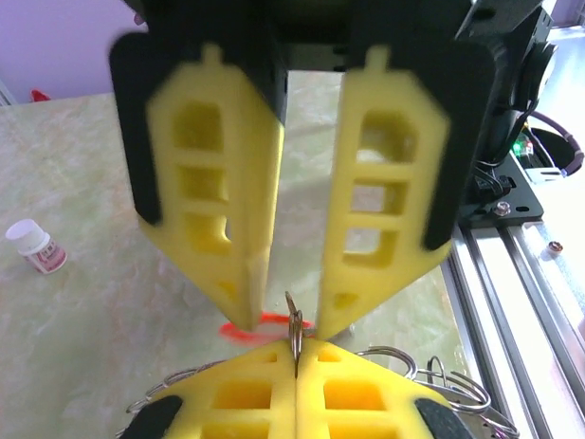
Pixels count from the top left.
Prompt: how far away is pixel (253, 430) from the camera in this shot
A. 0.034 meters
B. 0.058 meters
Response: B

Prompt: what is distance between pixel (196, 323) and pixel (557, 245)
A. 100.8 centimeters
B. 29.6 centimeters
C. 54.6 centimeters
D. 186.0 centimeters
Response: B

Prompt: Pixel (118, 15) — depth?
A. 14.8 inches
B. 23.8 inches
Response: B

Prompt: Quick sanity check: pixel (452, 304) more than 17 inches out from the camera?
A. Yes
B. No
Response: B

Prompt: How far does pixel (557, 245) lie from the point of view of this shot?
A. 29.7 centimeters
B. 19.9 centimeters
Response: A

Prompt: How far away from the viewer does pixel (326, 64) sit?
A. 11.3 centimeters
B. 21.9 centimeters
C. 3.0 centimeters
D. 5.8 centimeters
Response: A

